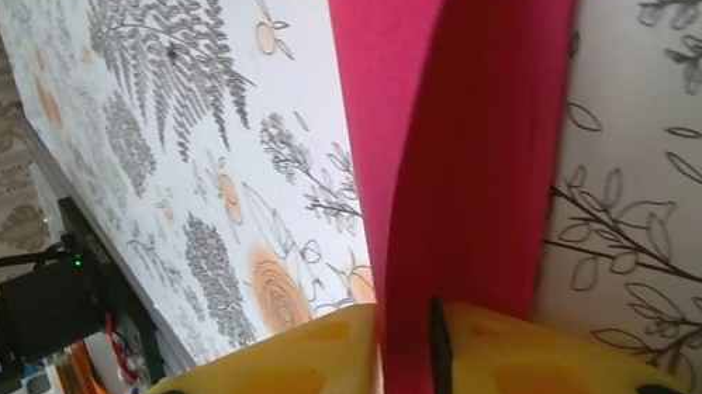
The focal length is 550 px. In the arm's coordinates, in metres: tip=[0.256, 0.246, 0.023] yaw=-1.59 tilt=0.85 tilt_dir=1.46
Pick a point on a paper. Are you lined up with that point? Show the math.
Paper: at (441, 34)
Spot straight below the gripper: (409, 327)
Gap right in the picture ≈ 0.003 m
Gap up in the picture ≈ 0.050 m
Picture right, in the arm's axes = (cos(yaw), sin(yaw)) = (cos(-1.59), sin(-1.59)) = (-0.019, -1.000)
Picture up, in the arm's axes = (-sin(yaw), cos(yaw)) = (1.000, -0.019)
Move = gap right · picture right + gap up · picture up = 0.003 · (-0.019, -1.000) + 0.050 · (1.000, -0.019) = (0.050, -0.004) m
Goal = tip + move = (0.256, 0.246) + (0.050, -0.004) = (0.306, 0.242) m
Distance to move = √(0.050² + (-0.004)²) = 0.050 m
Lined up (within 0.02 m)? 0.050 ≥ 0.02, so no
